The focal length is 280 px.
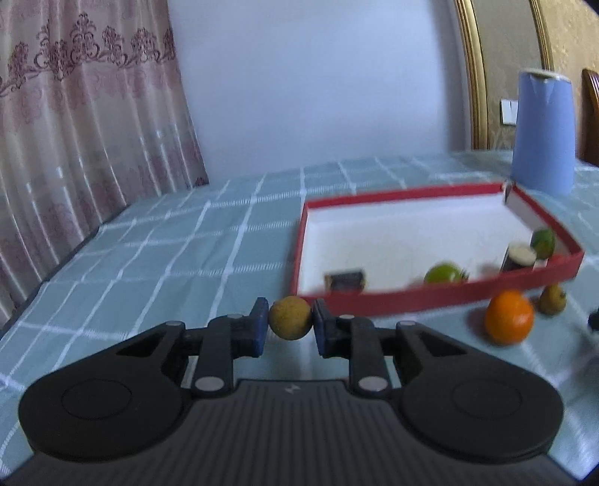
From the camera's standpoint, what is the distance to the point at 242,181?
0.632 meters

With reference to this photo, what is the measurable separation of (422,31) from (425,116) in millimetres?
355

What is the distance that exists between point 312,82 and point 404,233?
2.978ft

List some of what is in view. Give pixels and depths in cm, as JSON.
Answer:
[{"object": "small yellow-brown round fruit", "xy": [290, 317], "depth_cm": 13.2}]

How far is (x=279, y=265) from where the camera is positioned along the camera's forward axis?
12.36 inches

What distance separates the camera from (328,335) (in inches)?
3.97

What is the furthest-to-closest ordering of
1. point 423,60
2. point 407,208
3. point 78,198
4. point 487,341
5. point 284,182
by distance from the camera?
point 423,60
point 78,198
point 284,182
point 407,208
point 487,341

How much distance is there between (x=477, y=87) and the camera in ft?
2.325

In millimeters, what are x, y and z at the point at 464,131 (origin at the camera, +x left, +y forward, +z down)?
(-681, 894, -415)

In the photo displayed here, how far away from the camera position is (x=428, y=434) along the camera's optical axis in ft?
0.131

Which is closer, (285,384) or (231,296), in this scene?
(285,384)

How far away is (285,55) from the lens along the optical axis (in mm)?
952

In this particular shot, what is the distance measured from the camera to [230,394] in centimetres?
5.9

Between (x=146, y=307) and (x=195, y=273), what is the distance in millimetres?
76

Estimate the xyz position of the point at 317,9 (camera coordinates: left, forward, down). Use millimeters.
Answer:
(-98, 818, -889)

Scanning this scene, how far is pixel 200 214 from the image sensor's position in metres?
0.492

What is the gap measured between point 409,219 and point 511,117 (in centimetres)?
85.4

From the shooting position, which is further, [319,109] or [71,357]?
[319,109]
